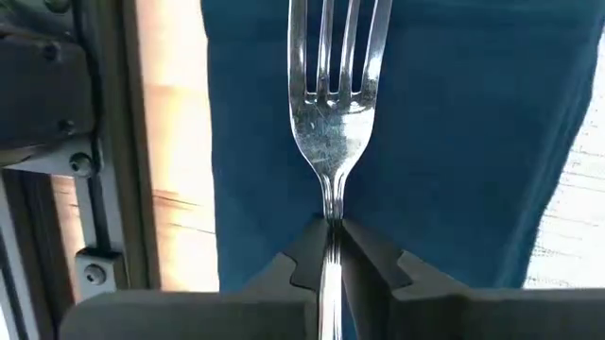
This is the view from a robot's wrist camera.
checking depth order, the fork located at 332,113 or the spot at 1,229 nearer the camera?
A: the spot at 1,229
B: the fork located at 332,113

B

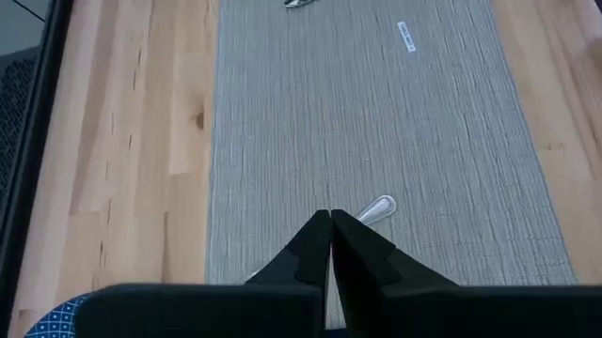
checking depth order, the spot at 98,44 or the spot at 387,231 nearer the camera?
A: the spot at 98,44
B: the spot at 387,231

B

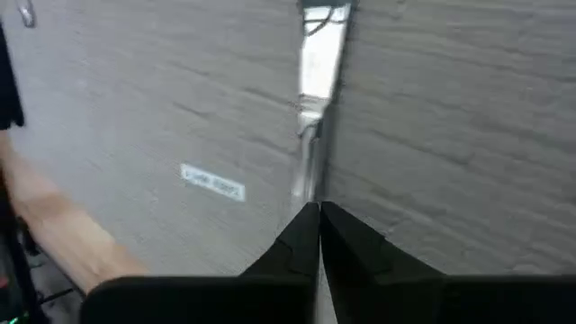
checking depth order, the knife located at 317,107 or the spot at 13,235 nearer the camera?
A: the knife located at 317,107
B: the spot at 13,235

A

